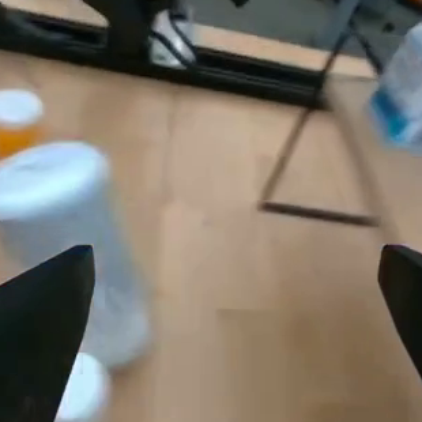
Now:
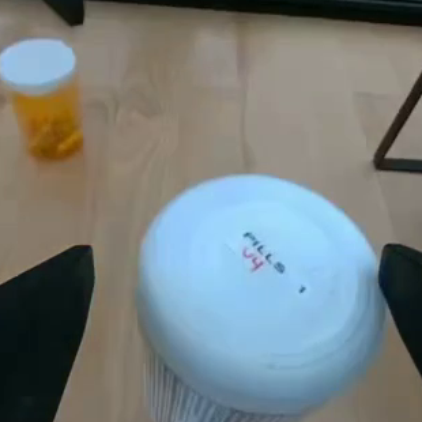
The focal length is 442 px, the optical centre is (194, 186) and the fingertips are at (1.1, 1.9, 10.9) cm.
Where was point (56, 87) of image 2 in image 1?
[25, 126]
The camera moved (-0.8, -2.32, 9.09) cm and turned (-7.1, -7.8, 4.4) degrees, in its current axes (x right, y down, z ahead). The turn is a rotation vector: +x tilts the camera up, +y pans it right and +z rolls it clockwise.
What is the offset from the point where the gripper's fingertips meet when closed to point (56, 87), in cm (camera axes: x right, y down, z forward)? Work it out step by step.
In image 1: (25, 126)
Lens distortion: small
With the camera's turn undone = (25, 126) rotated by (7.1, 7.8, -4.4) degrees = (82, 84)
Parallax in x = 82 - 56 = 26 px
Pixels from centre = 82 - 194 = -112 px
Depth = (focal length × move right - pixels from centre × move ahead) / parallax = (442 × (-0.8) - (-112) × 9.09) / 26 = (-353.6 - (-1018.08)) / 26 = 664.48 / 26 = 25.6 cm
Right of the camera = (x - centre x) × depth / focal length = (56 - 194) × 25.6 / 442 = -8.0 cm
Down from the camera = (y - centre y) × depth / focal length = (87 - 186) × 25.6 / 442 = -5.7 cm
From the fingertips = (right, down, depth) - fingertips = (-8.0, -5.7, 25.6) - (1.1, 1.9, 10.9) = (-9.1, -7.6, 14.7) cm
Between the fingers? no
